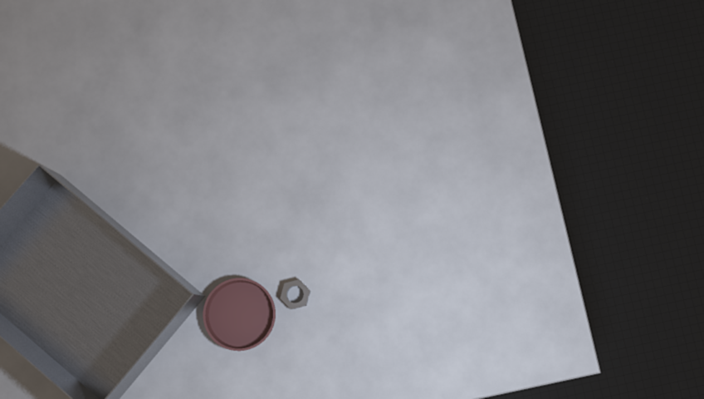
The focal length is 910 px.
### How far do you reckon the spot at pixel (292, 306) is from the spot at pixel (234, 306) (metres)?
0.072 m

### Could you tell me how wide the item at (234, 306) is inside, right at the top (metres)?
0.081 m

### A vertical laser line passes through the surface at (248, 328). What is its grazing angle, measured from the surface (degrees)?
90°

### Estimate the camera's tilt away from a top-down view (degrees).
8°

